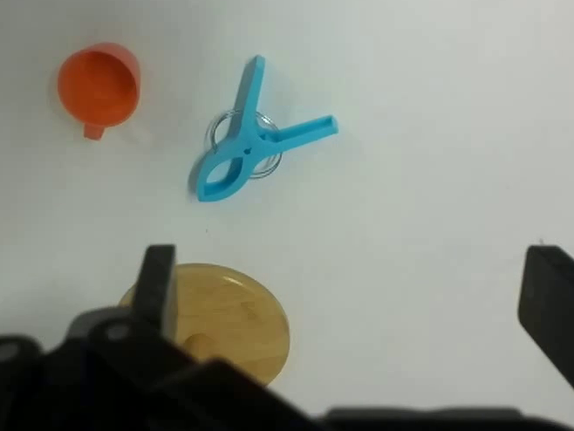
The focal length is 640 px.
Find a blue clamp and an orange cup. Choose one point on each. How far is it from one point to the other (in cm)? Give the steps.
Blue clamp: pixel (252, 144), depth ≈ 48.1 cm
Orange cup: pixel (98, 76), depth ≈ 44.9 cm
Offset in the image plane ≈ 11.9 cm
Depth offset = 48.1 − 44.9 = 3.2 cm
Total distance = √(offset in the image plane² + depth offset²) = √(11.9² + 3.2²) = 12.3 cm
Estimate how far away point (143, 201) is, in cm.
53.3
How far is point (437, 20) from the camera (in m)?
0.446
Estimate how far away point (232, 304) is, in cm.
56.2
